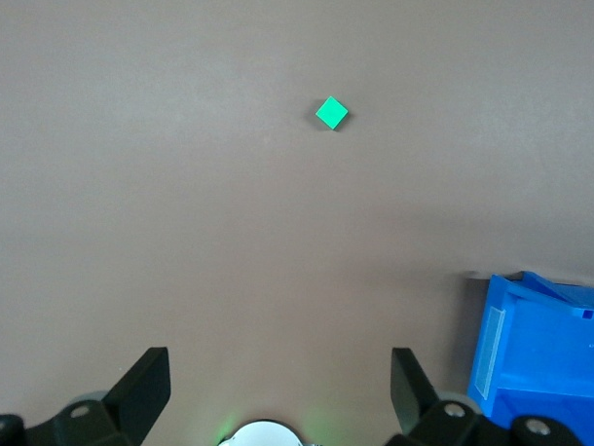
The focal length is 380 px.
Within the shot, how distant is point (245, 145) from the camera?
23.73 inches

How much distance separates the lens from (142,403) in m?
0.126

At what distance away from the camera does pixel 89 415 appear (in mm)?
103

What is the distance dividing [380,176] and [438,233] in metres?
0.132

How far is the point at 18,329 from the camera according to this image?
2.249ft

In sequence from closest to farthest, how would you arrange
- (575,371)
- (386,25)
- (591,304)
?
(591,304) → (386,25) → (575,371)

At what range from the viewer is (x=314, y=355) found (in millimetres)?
653

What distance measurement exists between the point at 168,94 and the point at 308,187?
10.31 inches

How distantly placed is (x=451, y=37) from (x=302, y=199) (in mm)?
328

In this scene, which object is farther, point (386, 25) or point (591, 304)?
point (386, 25)

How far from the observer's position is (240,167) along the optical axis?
0.609 metres

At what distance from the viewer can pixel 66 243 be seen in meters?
0.650

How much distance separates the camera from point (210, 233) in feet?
2.065

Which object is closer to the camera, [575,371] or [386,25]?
[386,25]

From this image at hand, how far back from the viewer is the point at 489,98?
1.860ft

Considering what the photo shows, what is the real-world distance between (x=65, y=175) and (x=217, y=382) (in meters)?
0.439

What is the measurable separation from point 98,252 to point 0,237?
0.175 m

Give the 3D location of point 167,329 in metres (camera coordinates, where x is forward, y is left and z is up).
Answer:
(0.664, 0.227, -0.188)

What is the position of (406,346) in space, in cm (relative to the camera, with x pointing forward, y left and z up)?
(63.7, -18.8, -21.1)

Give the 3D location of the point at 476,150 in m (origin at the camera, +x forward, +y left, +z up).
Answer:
(0.580, -0.279, 0.113)

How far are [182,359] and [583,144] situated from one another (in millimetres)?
748

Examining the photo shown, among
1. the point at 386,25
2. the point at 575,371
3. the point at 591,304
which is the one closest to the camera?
the point at 591,304

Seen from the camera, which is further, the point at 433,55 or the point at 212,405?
the point at 212,405
